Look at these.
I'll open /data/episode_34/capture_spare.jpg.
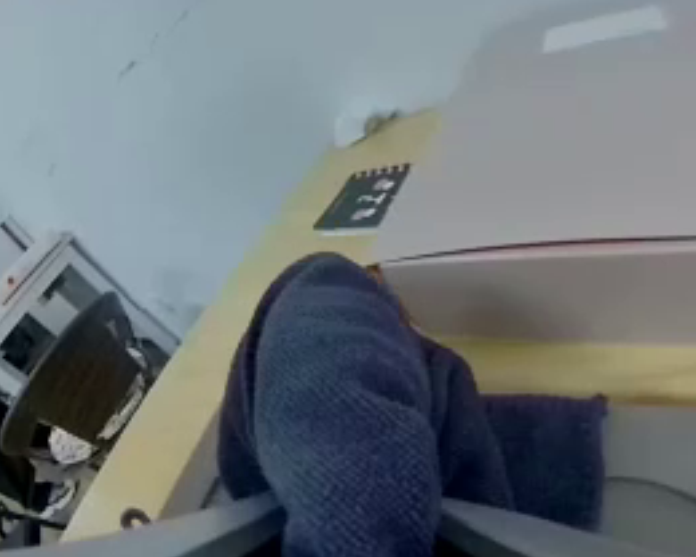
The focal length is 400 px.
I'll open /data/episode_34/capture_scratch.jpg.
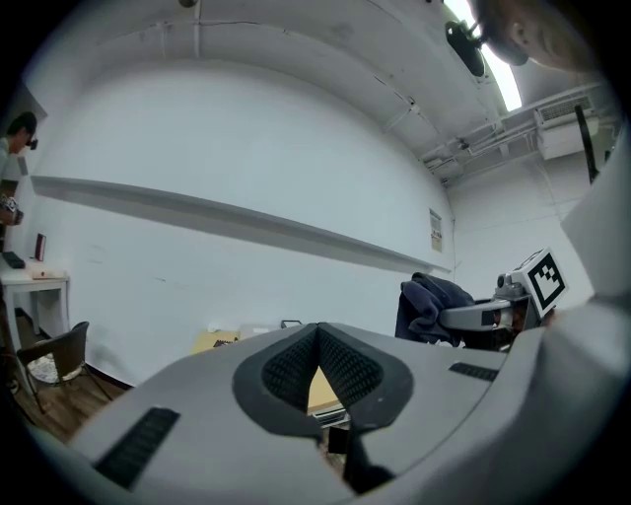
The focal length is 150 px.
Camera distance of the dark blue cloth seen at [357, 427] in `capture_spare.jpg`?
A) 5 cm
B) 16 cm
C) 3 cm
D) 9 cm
D) 9 cm
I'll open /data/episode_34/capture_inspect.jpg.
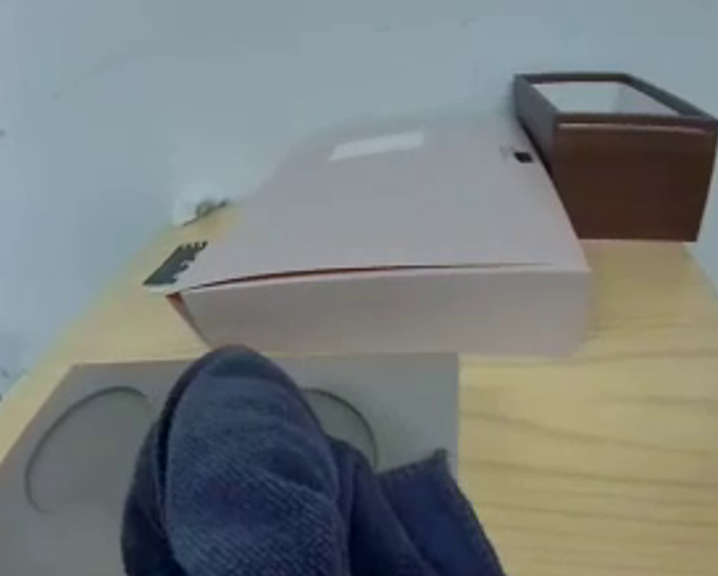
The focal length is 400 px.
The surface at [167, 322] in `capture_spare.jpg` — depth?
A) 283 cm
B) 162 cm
B) 162 cm
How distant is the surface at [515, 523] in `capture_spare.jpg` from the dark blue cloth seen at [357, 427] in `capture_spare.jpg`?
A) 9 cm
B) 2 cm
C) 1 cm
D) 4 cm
D) 4 cm
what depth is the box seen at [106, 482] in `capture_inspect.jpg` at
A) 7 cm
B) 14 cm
B) 14 cm
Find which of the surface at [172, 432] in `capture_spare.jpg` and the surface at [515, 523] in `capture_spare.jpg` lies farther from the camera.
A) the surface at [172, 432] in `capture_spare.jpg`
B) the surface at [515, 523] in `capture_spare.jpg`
A) the surface at [172, 432] in `capture_spare.jpg`
